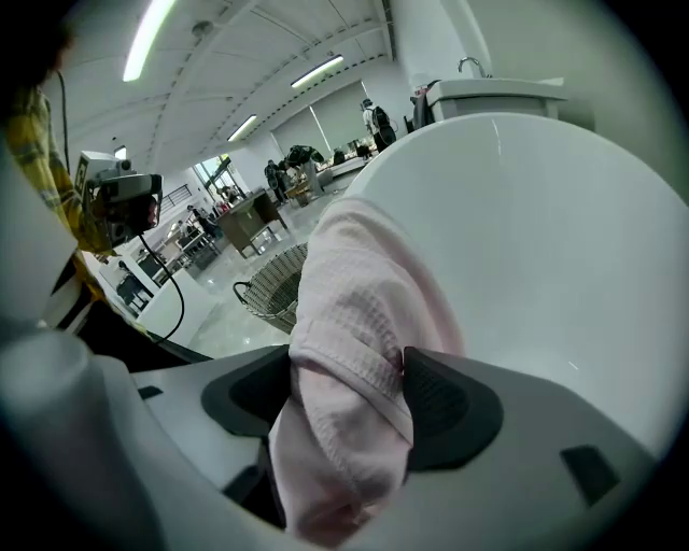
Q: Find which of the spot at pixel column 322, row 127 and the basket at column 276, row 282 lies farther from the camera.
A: the spot at pixel column 322, row 127
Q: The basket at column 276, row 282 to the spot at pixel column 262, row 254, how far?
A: 1.71 m
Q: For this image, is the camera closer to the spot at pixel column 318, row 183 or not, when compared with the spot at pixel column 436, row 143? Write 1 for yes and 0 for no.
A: 0
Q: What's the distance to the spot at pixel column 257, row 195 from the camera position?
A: 2.19 m
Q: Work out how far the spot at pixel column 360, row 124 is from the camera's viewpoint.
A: 3.82 m
